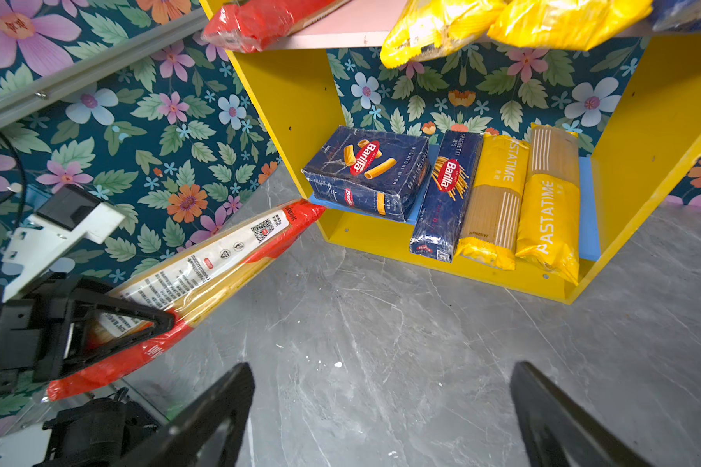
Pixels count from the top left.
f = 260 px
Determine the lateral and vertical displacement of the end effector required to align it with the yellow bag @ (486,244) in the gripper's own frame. 5.8 inches to the right; 3.7 inches down
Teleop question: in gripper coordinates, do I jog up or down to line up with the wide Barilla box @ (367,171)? down
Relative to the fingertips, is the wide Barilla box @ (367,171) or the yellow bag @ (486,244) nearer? yellow bag
